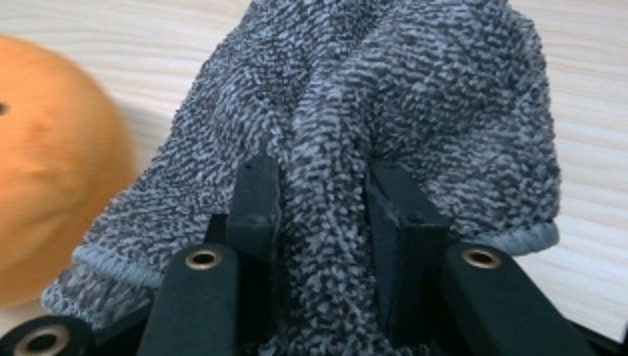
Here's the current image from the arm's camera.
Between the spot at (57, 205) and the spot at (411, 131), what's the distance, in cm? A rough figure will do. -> Looks like 13 cm.
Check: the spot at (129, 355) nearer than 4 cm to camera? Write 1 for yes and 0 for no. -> 0
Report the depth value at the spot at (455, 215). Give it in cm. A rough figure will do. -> About 9 cm.
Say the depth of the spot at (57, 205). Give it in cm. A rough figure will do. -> 16 cm from the camera.
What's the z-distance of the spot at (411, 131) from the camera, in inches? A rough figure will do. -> It's about 4 in away.
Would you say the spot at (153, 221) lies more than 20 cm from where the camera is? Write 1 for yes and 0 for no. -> 0
